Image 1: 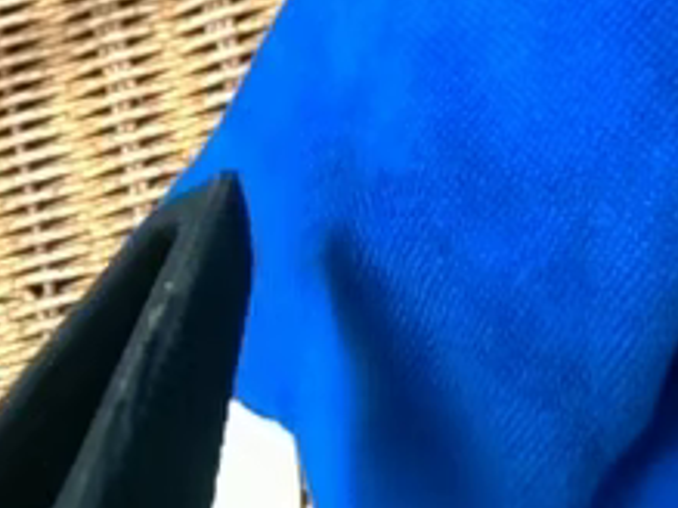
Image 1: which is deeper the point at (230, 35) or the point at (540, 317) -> The point at (230, 35).
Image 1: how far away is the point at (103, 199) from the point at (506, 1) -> Roughly 15.4 cm.
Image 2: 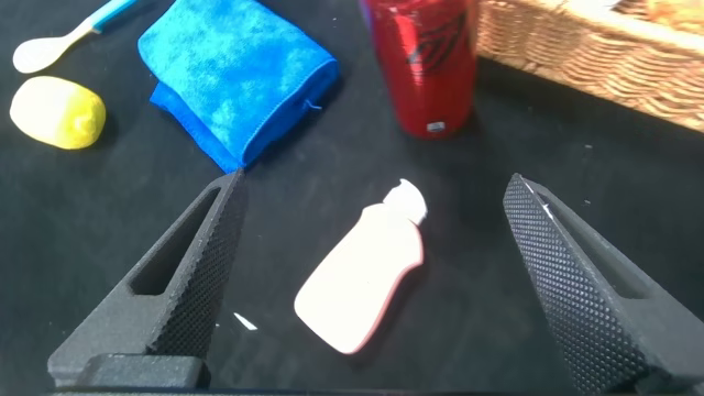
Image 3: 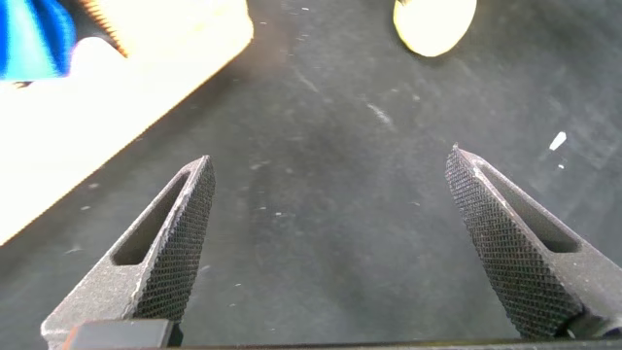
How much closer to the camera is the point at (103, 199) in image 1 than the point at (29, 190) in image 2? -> 10.2 cm.
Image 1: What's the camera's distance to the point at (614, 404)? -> Roughly 12.1 cm.
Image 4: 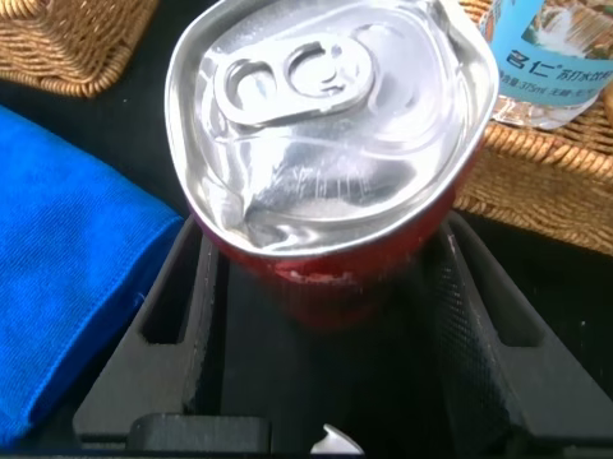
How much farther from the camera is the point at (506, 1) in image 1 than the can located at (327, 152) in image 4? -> 3.8 cm.
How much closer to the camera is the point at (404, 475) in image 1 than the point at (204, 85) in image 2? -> 15.3 cm.
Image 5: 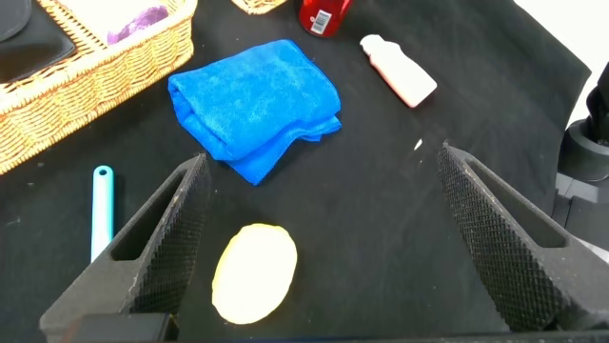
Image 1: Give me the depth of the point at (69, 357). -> Roughly 9.4 cm.
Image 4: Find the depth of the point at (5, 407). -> Roughly 16.3 cm.
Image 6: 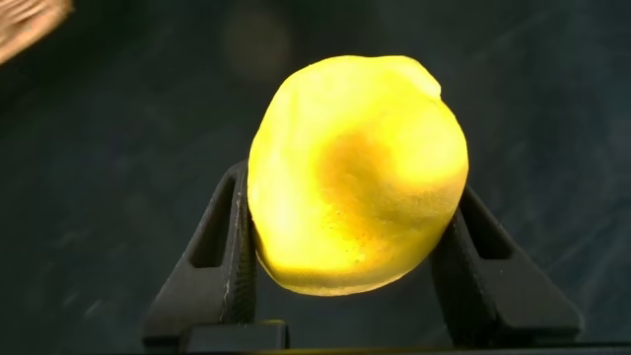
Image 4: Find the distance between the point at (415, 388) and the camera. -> Roughly 18.7 cm.
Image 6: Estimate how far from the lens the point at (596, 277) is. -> Roughly 26.4 cm.
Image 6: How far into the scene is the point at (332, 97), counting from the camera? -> Roughly 7.0 cm.
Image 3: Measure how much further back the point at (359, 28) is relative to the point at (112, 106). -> Roughly 7.8 cm.
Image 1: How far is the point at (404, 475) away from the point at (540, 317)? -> Roughly 2.8 cm.
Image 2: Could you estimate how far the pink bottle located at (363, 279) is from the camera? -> Roughly 22.9 cm.
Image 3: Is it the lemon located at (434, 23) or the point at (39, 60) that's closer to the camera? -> The point at (39, 60).
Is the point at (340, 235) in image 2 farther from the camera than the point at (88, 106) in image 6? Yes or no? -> Yes.
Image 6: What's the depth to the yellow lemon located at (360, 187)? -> Roughly 6.8 cm.
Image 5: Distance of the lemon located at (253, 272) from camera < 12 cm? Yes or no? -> No.
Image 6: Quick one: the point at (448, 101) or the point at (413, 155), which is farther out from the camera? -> The point at (448, 101).
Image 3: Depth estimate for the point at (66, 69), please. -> Roughly 21.4 cm.
